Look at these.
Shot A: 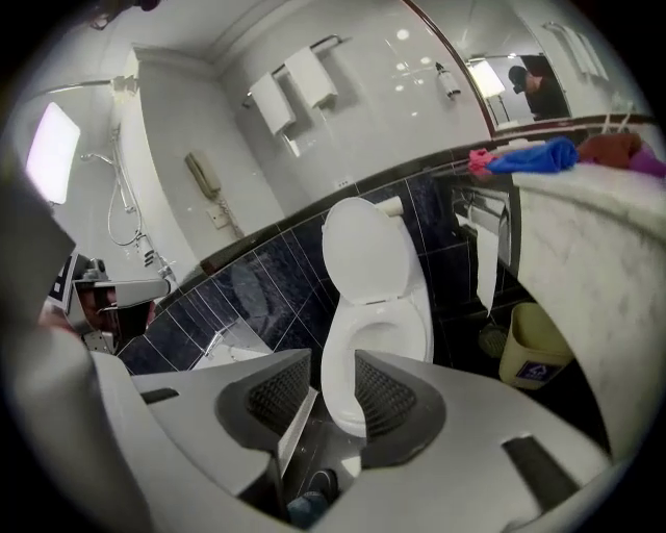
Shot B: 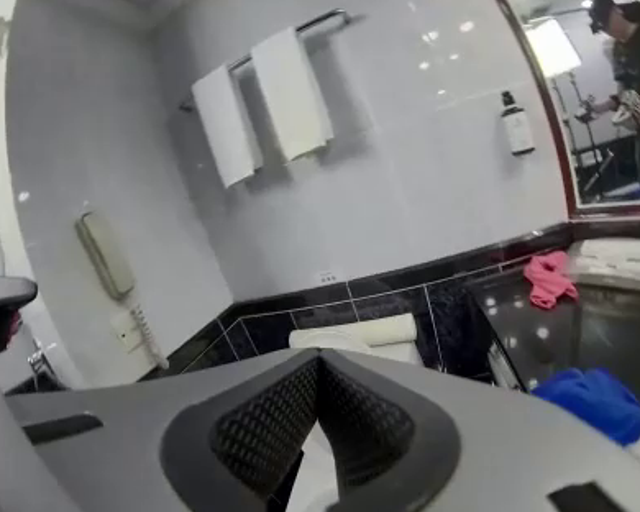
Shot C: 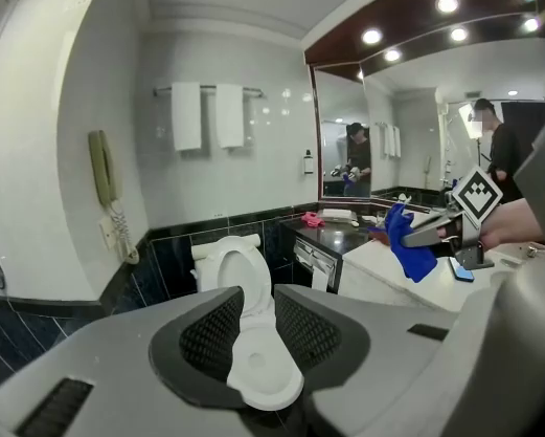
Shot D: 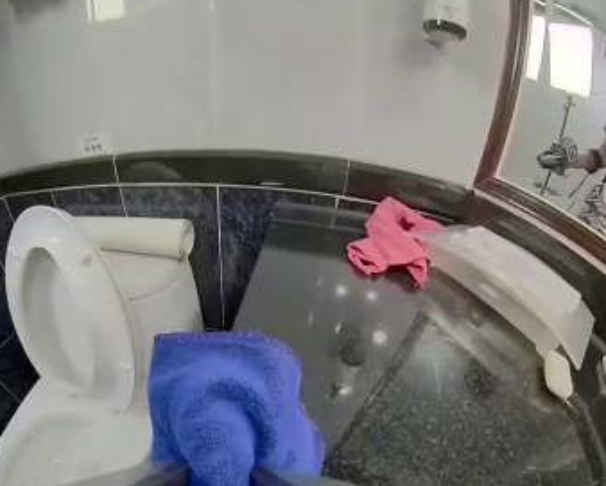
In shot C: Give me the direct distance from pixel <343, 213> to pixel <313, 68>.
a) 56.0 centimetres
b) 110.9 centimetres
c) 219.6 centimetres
b
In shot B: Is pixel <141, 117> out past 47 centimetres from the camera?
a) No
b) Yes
b
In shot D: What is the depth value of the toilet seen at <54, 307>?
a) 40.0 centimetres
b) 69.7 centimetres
a
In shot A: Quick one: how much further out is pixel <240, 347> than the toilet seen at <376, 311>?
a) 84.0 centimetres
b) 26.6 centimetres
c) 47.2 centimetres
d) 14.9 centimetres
d
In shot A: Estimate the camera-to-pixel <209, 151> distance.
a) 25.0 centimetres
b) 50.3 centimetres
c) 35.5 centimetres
b
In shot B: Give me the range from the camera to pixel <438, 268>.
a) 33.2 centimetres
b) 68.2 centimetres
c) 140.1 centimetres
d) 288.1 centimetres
b
